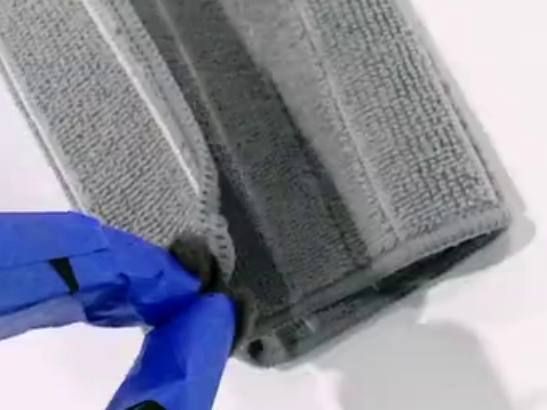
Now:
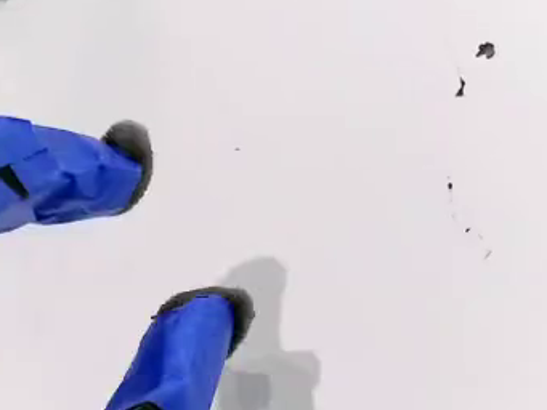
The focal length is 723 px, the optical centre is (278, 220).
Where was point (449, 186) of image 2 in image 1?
out of view
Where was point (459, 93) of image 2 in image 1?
out of view
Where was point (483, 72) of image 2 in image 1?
out of view
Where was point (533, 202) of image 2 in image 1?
out of view
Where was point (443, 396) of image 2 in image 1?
out of view
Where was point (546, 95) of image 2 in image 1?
out of view
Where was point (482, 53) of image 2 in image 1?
out of view
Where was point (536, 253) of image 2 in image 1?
out of view
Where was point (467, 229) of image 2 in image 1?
out of view
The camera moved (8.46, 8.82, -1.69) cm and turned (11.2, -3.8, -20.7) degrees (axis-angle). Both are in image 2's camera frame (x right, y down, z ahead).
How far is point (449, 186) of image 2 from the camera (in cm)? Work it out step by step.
In image 1: out of view, so can't triangulate
Estimated depth ≈ 12.4 cm
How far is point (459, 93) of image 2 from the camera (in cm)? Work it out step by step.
In image 1: out of view, so can't triangulate
Estimated depth ≈ 12.7 cm
